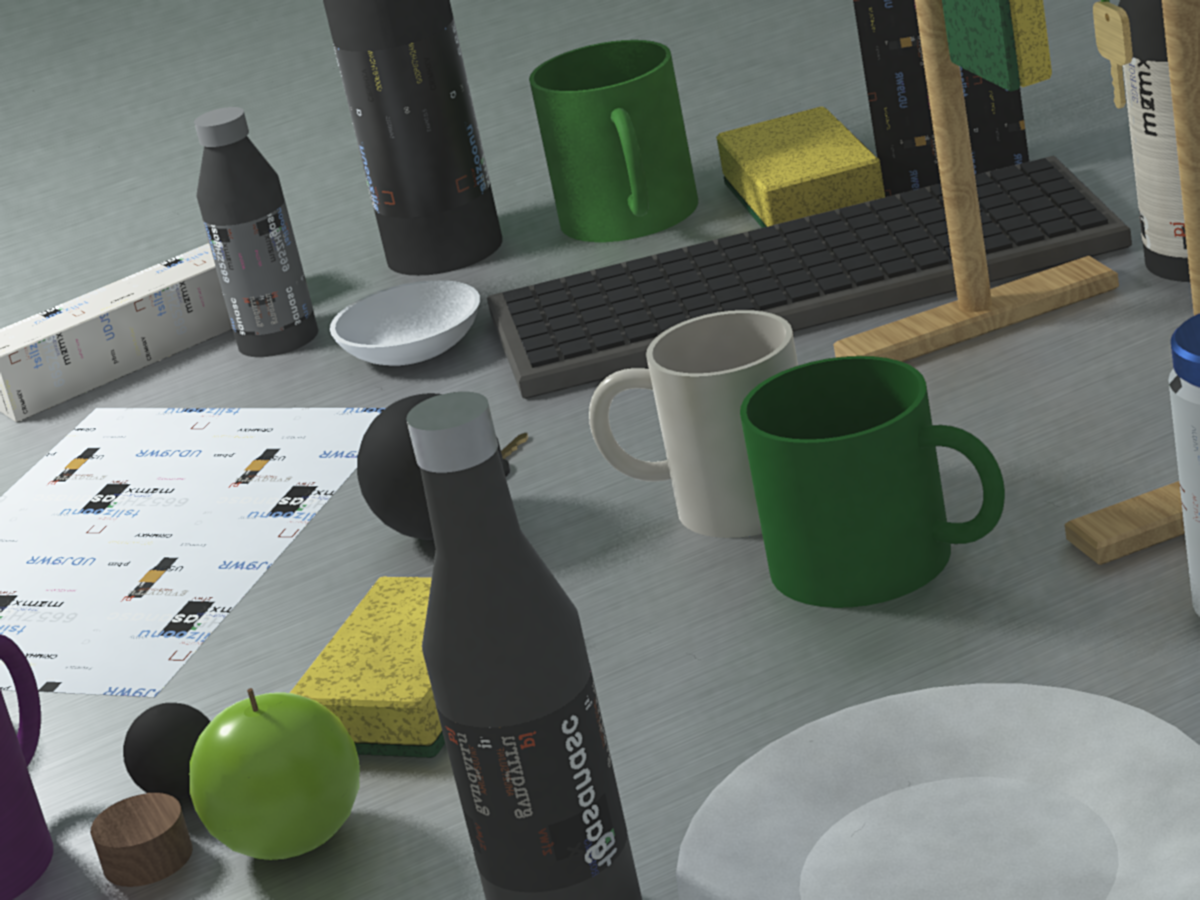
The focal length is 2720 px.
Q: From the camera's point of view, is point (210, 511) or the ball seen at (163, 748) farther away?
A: Point (210, 511), I'd say.
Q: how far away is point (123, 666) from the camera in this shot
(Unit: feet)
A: About 4.4ft from the camera.
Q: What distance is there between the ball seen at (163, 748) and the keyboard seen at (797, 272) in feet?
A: ~1.8ft
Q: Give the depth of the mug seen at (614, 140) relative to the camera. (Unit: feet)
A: Depth: 5.5ft.
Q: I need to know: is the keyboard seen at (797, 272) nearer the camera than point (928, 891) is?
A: nope
